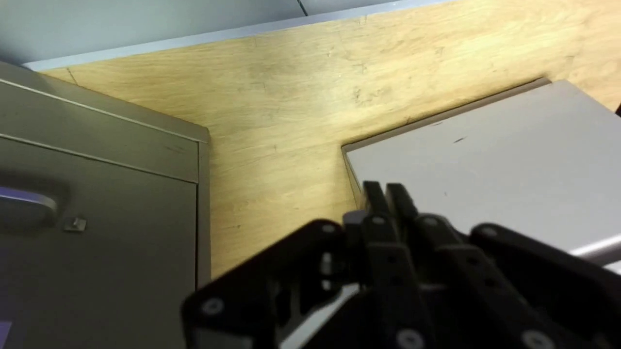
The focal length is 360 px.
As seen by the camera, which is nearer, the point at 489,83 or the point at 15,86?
the point at 15,86

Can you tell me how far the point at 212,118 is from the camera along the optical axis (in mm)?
536

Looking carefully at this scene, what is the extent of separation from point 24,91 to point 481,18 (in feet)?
1.946

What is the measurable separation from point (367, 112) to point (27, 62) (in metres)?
0.468

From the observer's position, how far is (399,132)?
60.7cm

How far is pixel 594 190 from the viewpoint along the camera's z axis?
0.443 m

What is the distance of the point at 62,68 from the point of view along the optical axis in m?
0.442

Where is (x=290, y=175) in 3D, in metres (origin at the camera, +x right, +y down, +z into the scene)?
(-0.040, -0.001, 0.650)

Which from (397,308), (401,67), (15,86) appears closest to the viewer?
(397,308)

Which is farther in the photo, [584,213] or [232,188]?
[232,188]

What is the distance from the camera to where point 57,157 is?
34.7 cm

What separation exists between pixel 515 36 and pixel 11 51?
693 millimetres

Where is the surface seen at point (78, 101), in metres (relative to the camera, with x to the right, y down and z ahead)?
(-0.281, -0.090, 0.429)

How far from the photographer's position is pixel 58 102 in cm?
40.7

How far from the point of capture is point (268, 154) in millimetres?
606

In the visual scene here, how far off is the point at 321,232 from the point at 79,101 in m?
0.437

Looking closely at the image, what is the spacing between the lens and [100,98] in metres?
0.459

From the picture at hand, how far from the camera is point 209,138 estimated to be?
54.1 cm

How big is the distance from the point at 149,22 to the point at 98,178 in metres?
0.214

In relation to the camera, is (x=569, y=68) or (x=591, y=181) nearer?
(x=591, y=181)

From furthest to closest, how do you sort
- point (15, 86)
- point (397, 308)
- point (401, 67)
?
point (401, 67), point (15, 86), point (397, 308)

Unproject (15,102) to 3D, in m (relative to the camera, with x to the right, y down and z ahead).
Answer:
(-0.308, -0.077, 0.370)

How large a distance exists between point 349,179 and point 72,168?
45.9 cm
